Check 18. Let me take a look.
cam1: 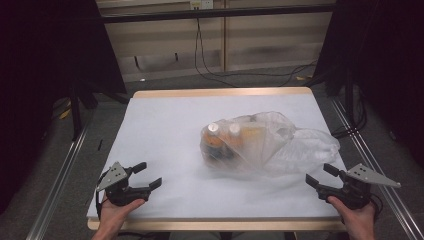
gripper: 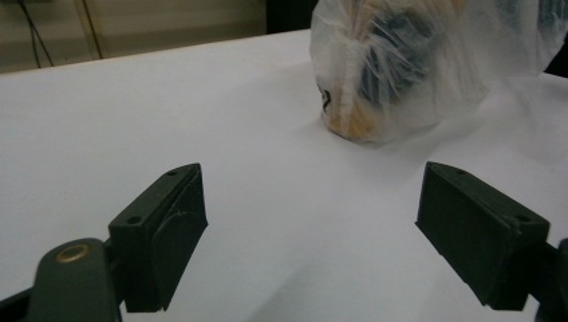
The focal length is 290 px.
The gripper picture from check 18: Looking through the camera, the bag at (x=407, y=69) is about 0.237m away.
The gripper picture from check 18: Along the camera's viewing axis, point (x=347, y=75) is 0.241m out.
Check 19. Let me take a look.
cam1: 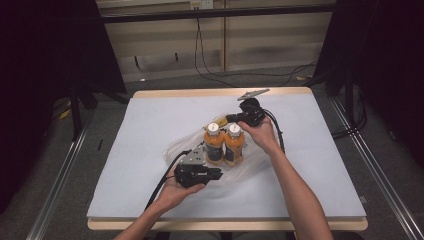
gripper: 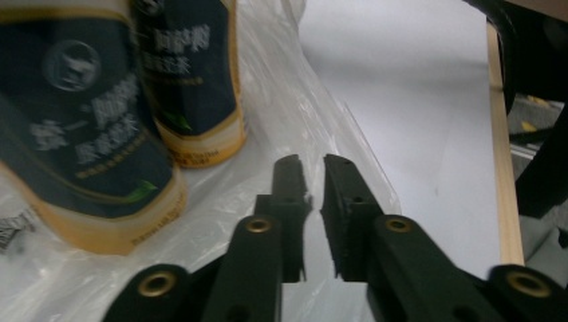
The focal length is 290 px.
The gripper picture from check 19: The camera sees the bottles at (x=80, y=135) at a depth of 0.085m.
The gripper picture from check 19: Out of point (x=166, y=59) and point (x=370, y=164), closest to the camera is point (x=166, y=59).
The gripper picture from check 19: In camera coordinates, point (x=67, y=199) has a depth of 0.099m.
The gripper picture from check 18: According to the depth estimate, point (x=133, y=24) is 1.417m from the camera.
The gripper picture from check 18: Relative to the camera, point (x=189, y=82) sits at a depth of 0.350m.
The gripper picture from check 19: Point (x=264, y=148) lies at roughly 0.189m from the camera.
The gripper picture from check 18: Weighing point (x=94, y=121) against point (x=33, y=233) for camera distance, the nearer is point (x=33, y=233).
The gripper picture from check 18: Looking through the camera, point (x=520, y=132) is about 0.304m away.
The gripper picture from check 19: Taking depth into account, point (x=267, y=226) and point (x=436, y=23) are 0.355m apart.
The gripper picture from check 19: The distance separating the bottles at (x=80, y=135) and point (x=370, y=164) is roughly 0.158m.
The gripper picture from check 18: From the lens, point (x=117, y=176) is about 0.216m away.
